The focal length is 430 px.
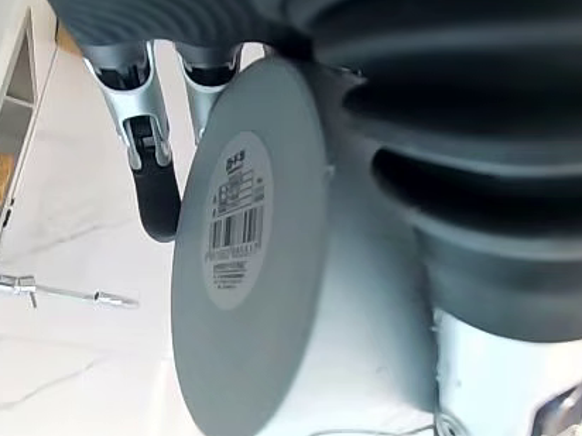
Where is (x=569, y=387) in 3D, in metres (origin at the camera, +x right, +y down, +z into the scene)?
(0.047, 0.028, 0.073)

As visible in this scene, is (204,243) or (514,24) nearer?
(514,24)

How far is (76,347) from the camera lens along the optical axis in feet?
3.150

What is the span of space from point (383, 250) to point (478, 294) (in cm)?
1.6

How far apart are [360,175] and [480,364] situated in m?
0.038

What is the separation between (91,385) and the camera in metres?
0.968

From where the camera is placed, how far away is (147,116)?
0.138 m

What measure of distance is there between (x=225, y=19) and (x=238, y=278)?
0.056 m

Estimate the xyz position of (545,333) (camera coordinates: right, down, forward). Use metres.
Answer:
(0.038, 0.017, 0.065)

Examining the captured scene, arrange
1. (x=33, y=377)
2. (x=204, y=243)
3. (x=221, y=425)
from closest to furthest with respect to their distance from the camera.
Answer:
(x=221, y=425)
(x=204, y=243)
(x=33, y=377)

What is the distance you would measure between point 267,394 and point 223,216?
0.149ft

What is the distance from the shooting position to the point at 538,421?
7.5 cm

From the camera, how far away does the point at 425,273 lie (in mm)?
78

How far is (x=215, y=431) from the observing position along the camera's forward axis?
3.79 inches

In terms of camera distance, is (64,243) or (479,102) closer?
(479,102)

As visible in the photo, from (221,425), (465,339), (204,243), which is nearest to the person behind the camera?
(465,339)

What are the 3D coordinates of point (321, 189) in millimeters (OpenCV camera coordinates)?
(6, -5, 79)

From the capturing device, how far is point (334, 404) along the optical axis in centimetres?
7.7

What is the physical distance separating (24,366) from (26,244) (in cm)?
26.0

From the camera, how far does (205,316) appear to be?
11.0 centimetres

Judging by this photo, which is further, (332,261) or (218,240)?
(218,240)

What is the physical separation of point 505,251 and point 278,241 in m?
0.045

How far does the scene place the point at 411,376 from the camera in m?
0.080
